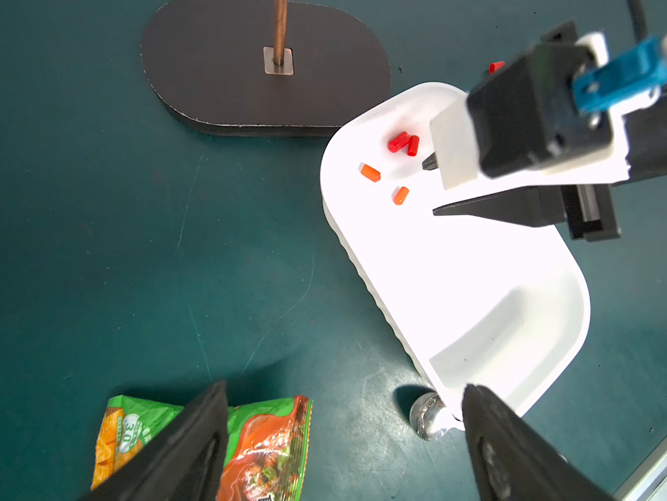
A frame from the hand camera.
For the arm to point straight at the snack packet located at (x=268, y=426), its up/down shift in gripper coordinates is 4 inches down.
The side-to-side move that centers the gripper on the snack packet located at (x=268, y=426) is 2 inches to the left.
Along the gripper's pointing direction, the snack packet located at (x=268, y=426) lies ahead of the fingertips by 2 inches.
